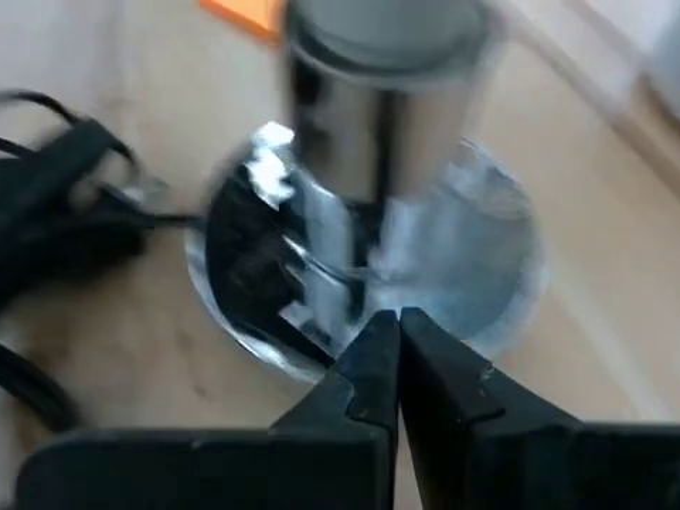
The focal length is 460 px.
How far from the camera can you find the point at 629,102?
21.5cm

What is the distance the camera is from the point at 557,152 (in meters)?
0.20

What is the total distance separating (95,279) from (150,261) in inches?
0.73

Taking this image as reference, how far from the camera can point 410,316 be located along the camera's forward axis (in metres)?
0.10

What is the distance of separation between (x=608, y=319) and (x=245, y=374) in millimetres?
120

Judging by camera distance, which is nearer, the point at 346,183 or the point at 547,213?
the point at 346,183

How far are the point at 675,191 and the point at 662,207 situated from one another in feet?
0.04

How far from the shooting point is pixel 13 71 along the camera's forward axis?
0.23 metres

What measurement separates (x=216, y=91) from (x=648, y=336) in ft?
0.67

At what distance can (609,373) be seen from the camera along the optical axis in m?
0.14

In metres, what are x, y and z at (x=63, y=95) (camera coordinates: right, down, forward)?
(-0.129, -0.075, 0.216)

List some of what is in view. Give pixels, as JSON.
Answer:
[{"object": "round silvery fitting", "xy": [373, 276]}]

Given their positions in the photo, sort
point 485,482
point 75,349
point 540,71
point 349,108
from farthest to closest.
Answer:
1. point 540,71
2. point 75,349
3. point 349,108
4. point 485,482

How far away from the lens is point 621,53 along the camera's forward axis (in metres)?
0.24

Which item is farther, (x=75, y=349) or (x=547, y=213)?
(x=547, y=213)

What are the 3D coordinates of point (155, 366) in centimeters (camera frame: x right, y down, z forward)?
(-5.7, 3.4, 14.1)

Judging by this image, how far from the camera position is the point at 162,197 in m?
0.18

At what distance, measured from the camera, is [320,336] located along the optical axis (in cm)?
12.9
